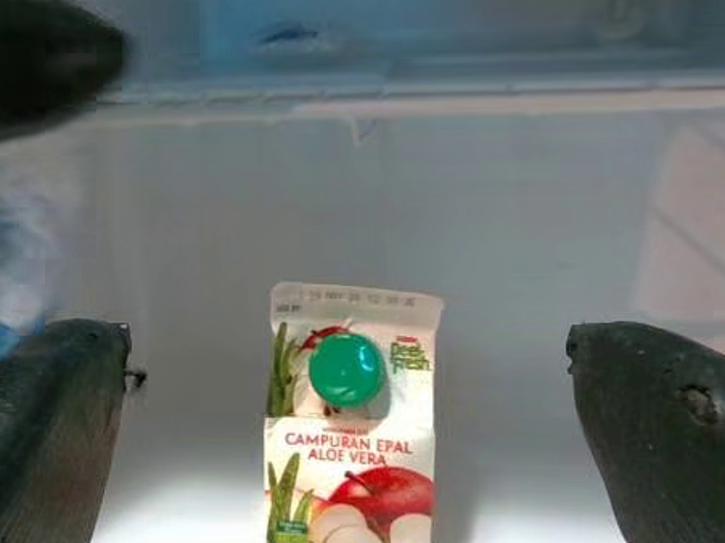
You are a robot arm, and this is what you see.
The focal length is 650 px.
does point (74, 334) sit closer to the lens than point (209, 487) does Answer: Yes.
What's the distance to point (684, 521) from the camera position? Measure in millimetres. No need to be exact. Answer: It's 75 mm away.
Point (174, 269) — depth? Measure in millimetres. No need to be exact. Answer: Maybe 357 mm.
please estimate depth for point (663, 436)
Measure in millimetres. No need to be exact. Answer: That's 78 mm.
